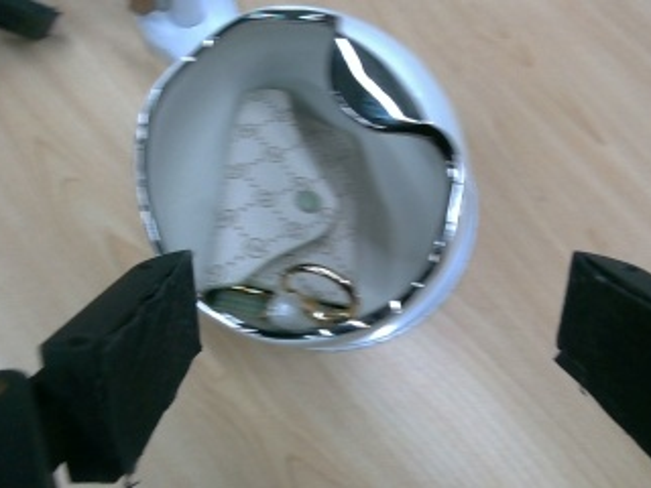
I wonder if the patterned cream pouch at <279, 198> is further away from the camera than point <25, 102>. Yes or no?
No
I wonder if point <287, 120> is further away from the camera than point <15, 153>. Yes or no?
No
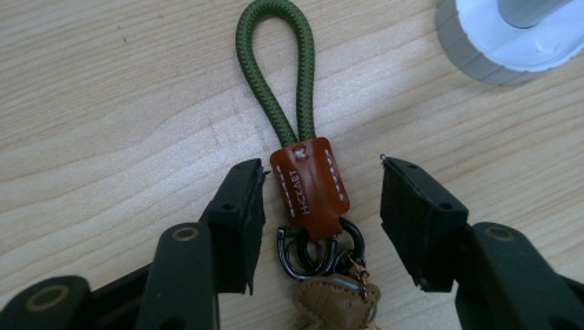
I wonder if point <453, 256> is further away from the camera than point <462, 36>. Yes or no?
No
